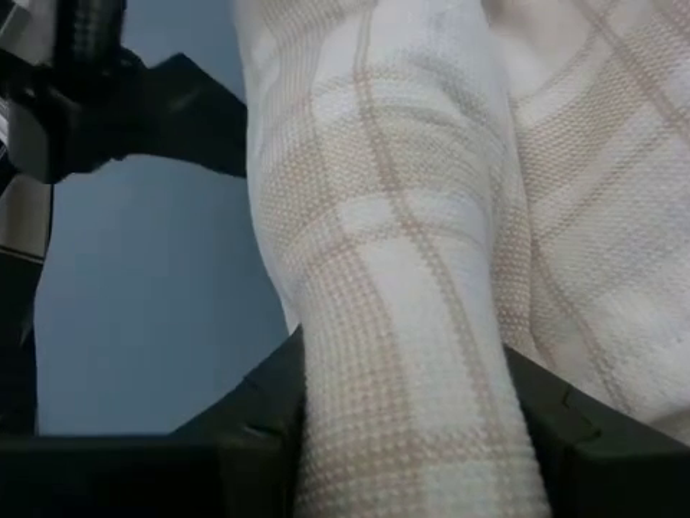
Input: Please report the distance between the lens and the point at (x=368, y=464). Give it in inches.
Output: About 2.5 inches.
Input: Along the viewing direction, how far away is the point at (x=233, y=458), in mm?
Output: About 40 millimeters.
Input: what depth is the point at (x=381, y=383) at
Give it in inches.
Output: About 2.7 inches.
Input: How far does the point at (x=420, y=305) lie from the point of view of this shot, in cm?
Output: About 7.9 centimeters.
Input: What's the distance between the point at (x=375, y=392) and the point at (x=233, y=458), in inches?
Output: About 1.3 inches.
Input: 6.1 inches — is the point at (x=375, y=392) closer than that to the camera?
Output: Yep.
